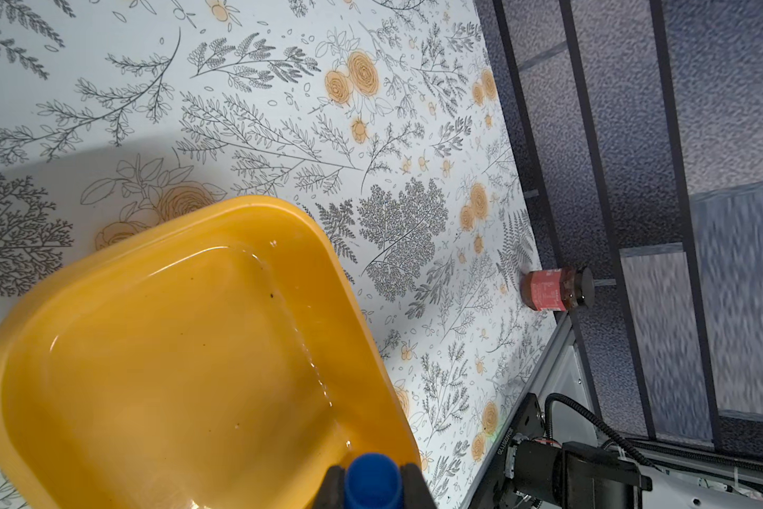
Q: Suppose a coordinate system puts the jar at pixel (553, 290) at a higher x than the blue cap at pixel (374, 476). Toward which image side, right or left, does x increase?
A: right
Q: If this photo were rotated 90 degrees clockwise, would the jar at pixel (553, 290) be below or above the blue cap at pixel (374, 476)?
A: below
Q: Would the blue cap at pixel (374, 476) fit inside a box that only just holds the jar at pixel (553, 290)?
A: yes
